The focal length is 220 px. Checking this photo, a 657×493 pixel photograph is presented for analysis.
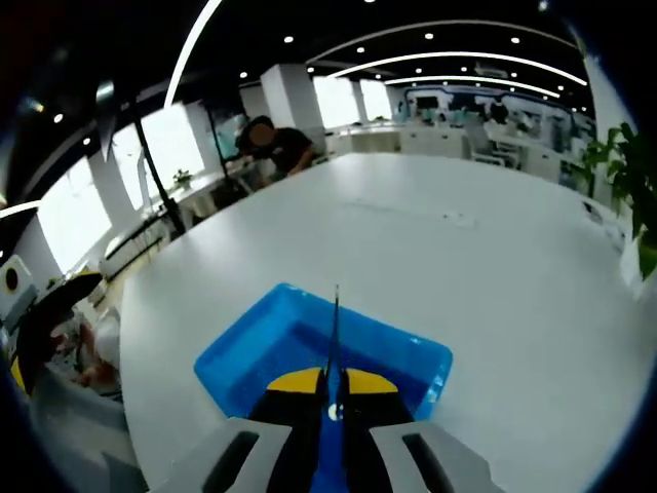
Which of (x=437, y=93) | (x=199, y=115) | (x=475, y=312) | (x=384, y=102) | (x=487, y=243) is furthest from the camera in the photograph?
(x=384, y=102)

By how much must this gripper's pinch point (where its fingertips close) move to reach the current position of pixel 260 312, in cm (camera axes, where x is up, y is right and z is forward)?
(1.4, -7.1, 6.8)

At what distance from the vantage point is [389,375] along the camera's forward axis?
16.1 centimetres

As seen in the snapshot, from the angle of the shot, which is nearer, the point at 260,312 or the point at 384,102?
the point at 260,312

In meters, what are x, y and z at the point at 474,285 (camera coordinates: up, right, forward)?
(-0.027, 0.175, 0.222)

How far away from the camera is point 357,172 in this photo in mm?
711

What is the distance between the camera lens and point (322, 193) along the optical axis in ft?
1.918

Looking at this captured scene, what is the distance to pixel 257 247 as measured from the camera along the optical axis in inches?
16.00

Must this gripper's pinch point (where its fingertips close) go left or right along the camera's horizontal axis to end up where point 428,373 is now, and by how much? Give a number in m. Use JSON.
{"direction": "right", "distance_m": 0.069}

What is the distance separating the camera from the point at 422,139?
202.8 centimetres

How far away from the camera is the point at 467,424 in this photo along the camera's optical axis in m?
0.109

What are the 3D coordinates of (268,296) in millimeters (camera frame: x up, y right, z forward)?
(-33, -61, 202)

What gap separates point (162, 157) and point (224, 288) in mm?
4000

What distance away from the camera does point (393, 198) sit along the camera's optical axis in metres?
0.465

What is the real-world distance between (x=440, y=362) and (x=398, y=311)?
0.102m

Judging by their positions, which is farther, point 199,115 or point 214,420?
point 199,115

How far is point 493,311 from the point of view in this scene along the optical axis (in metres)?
0.185

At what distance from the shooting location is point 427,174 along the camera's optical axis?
0.581 m

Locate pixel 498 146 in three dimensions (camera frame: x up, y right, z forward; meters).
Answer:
(1.262, 1.814, 1.572)

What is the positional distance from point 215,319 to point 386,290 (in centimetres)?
23.2

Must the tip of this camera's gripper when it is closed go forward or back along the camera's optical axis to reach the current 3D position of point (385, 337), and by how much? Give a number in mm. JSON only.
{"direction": "forward", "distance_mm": 24}

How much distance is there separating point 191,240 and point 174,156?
3655 mm

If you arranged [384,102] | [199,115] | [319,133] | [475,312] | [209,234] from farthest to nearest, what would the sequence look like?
[384,102]
[199,115]
[319,133]
[209,234]
[475,312]

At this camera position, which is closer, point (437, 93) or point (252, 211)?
point (252, 211)

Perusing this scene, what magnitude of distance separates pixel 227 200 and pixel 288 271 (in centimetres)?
233.3

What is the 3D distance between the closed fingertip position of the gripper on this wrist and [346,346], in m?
0.067

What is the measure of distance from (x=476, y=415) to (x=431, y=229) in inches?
11.40
